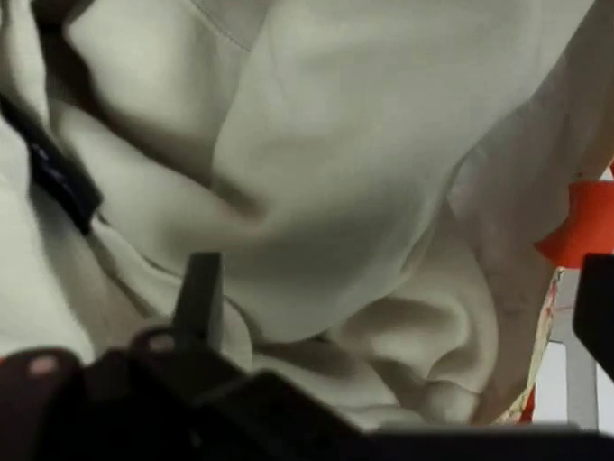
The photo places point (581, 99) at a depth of 29 centimeters.
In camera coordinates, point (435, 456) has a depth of 9 centimeters.
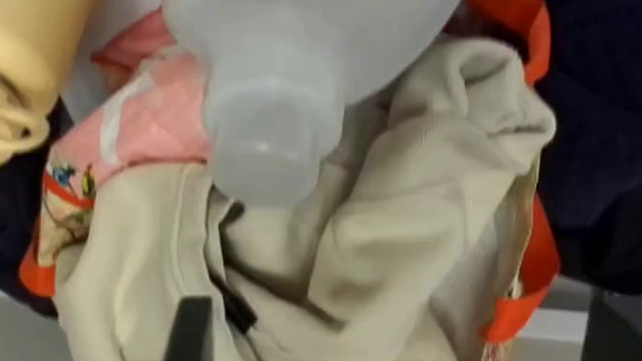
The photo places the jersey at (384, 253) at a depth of 41 centimeters.
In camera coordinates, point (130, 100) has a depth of 44 centimeters.
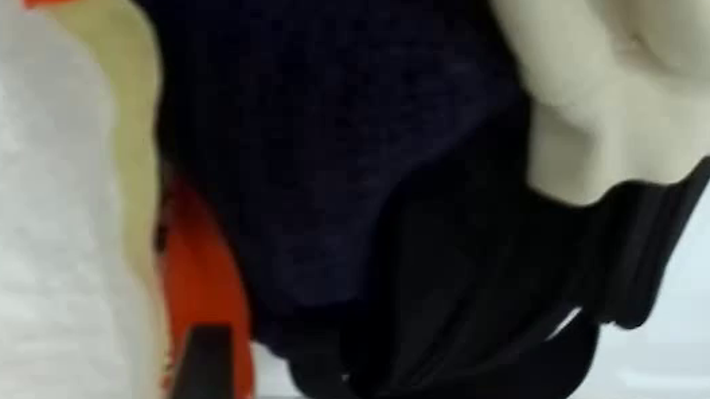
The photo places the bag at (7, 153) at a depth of 31 centimeters.
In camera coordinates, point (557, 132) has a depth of 32 centimeters.
